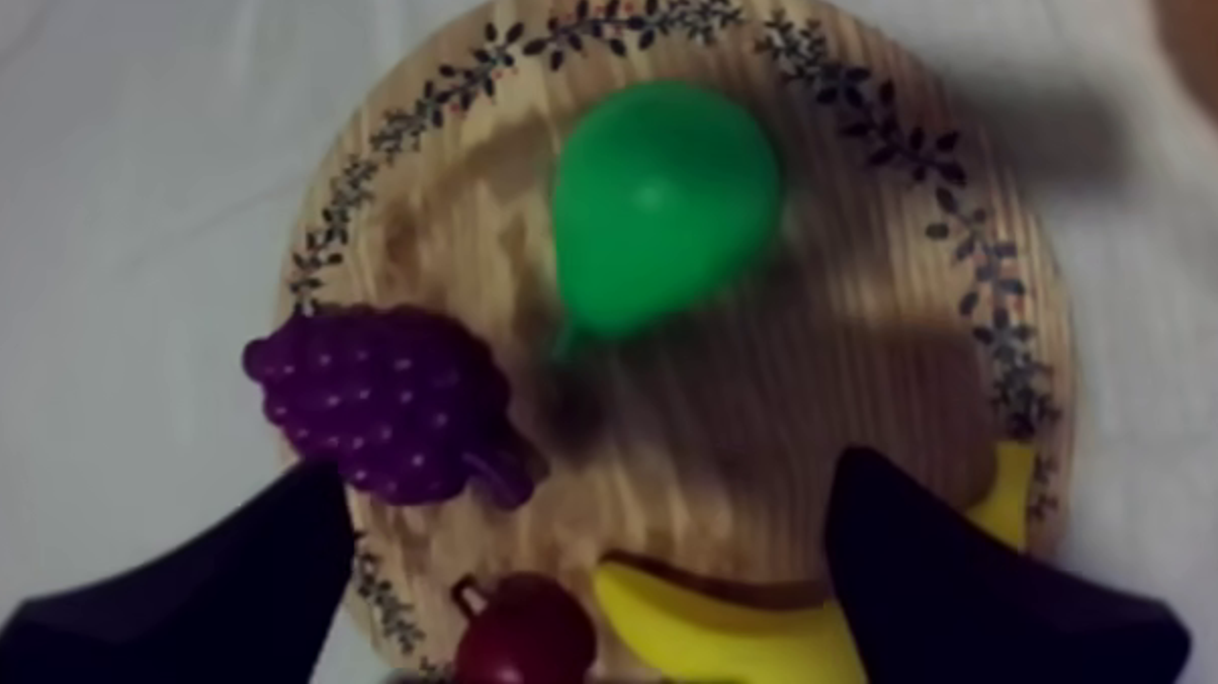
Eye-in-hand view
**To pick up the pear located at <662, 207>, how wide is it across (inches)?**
~2.5 inches

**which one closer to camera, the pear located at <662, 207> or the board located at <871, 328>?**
the pear

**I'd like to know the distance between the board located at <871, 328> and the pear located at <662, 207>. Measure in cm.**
~7.9 centimetres

